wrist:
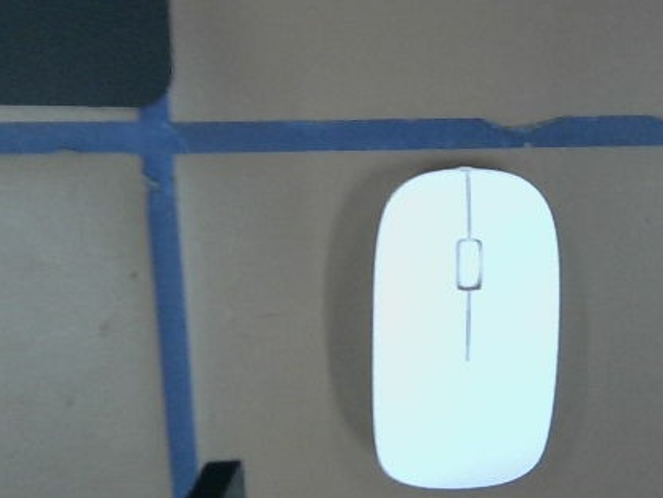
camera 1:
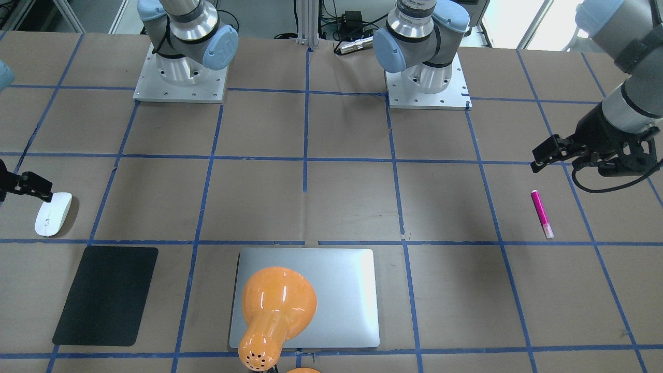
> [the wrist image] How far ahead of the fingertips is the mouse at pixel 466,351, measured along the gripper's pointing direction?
About 2.7 in.
